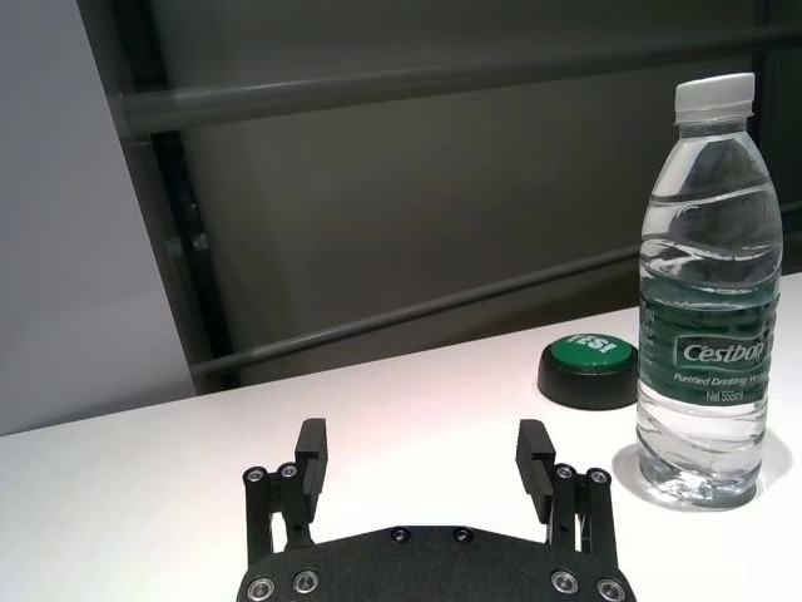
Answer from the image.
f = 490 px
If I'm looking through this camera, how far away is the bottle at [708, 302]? about 25 cm
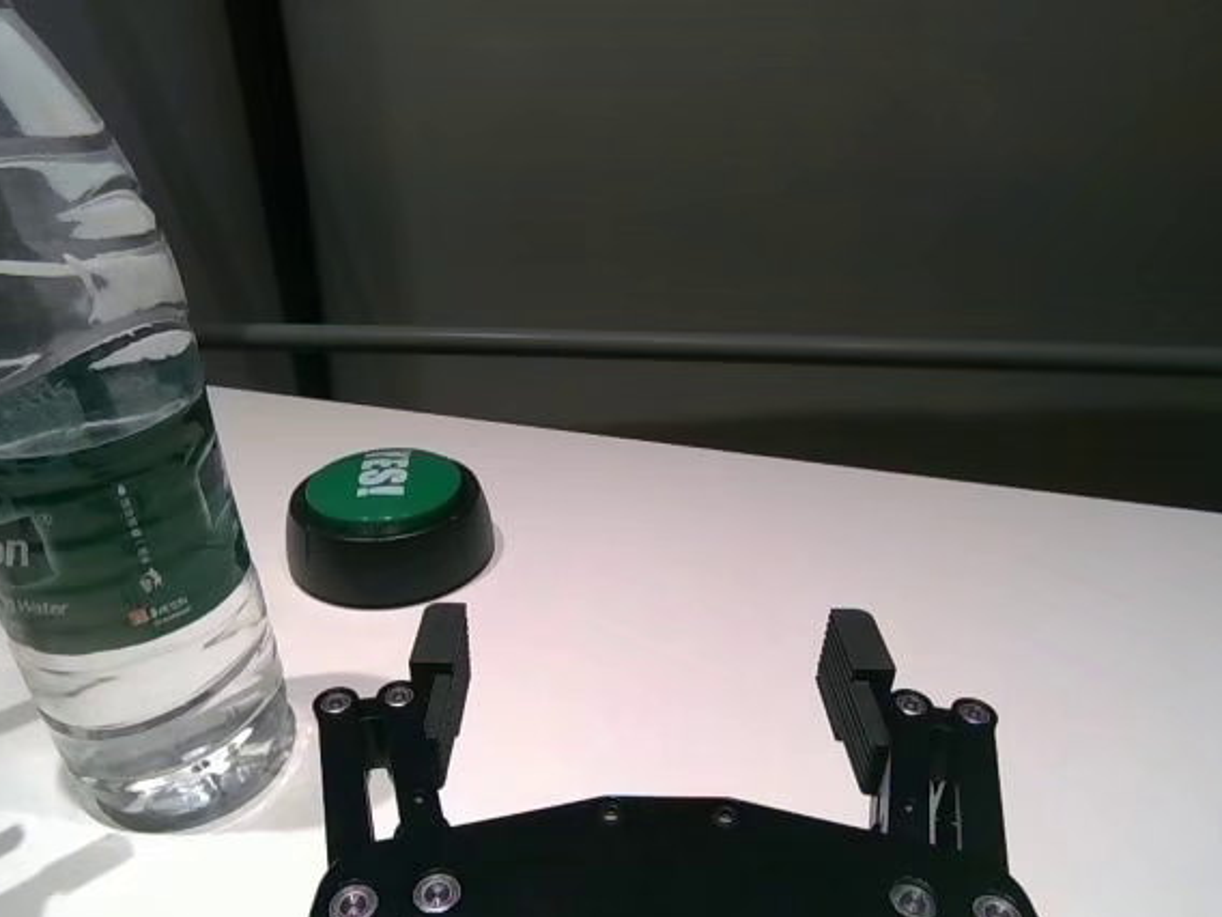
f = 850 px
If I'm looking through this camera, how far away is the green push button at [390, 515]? about 33 cm
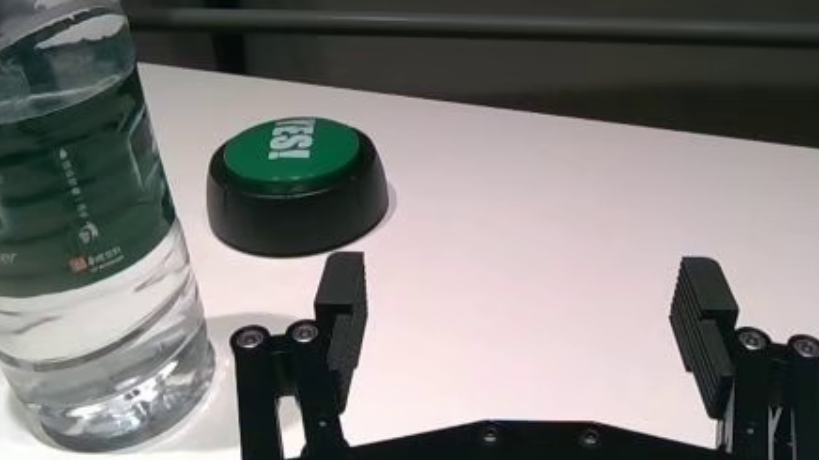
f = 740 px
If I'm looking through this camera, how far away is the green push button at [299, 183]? about 32 cm
